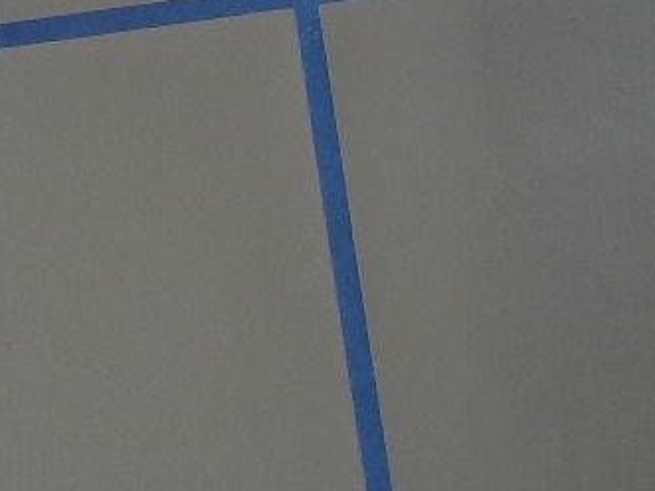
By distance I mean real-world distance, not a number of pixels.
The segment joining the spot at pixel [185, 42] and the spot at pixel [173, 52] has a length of 0.006 m.
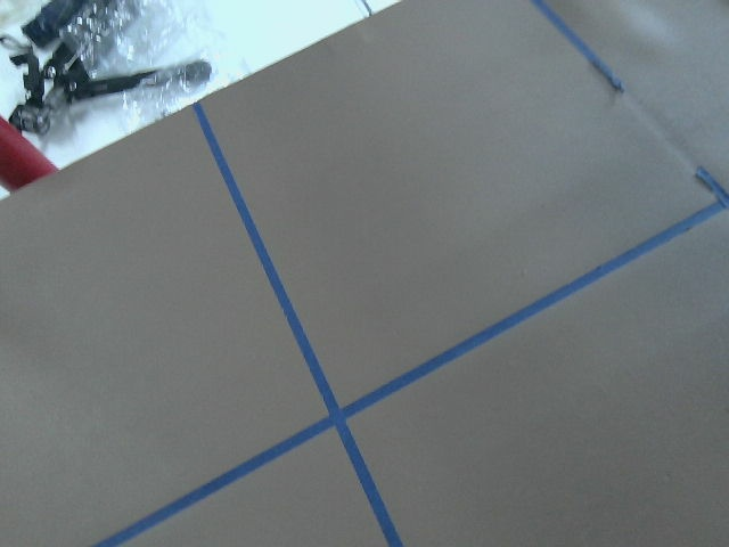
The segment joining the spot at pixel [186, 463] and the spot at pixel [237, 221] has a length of 0.237 m.
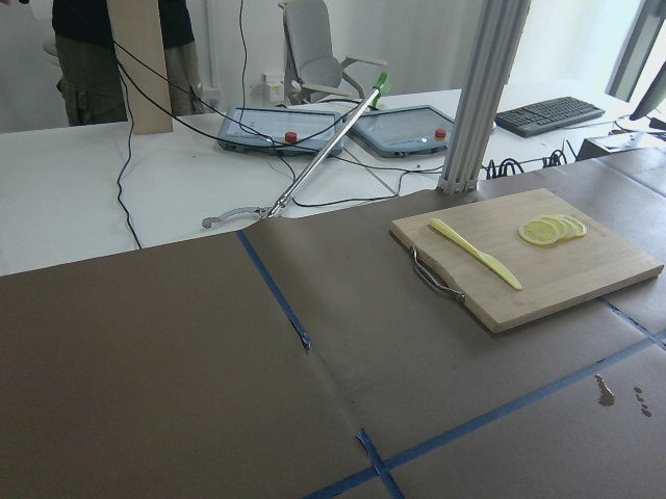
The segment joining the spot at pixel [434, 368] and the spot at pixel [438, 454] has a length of 0.102 m.
